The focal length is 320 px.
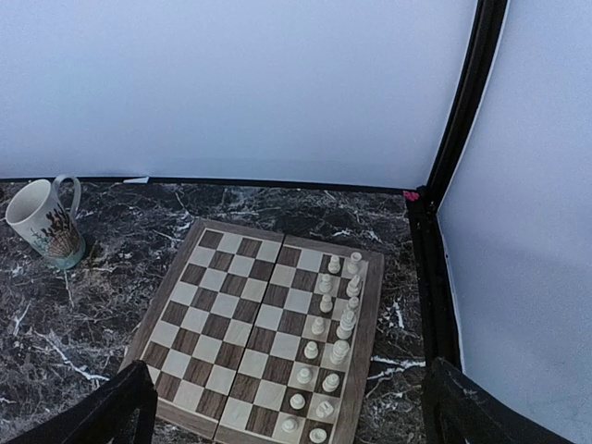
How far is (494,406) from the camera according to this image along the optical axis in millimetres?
60

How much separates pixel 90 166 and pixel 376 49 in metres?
0.62

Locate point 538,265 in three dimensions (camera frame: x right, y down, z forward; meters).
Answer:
(0.252, 0.043, 0.247)

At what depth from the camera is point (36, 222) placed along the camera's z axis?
0.37 m

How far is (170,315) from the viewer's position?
1.231 ft

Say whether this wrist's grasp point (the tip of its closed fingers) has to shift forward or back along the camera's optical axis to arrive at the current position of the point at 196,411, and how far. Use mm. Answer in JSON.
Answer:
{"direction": "forward", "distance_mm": 204}

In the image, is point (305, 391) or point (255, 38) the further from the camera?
point (255, 38)

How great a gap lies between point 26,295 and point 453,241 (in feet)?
2.43

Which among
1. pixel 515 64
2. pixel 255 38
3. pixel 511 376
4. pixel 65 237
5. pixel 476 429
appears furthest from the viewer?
pixel 65 237

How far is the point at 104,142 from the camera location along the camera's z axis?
55.5 cm

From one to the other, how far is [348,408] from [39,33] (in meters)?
0.73

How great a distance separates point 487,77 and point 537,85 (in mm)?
121

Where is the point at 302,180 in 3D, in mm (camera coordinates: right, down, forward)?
(27, -77, 582)

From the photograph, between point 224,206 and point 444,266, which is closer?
point 444,266

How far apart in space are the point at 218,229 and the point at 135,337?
0.20 m

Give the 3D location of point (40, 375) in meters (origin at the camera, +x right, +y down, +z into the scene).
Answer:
(-0.364, 0.224, 0.330)

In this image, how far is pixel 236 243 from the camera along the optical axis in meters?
0.45

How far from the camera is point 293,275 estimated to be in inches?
16.11

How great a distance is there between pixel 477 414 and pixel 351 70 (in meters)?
0.44

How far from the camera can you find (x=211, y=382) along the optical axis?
0.32m

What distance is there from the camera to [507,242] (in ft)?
1.02

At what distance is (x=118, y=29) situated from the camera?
1.238 ft

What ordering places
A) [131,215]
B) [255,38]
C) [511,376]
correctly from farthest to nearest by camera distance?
1. [131,215]
2. [255,38]
3. [511,376]

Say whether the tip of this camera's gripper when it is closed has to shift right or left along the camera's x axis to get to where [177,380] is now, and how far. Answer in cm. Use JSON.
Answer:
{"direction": "left", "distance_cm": 12.8}

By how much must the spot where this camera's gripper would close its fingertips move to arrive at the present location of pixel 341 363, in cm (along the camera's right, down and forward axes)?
(6.1, 10.7, 23.7)

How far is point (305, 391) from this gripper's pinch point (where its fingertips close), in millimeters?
256
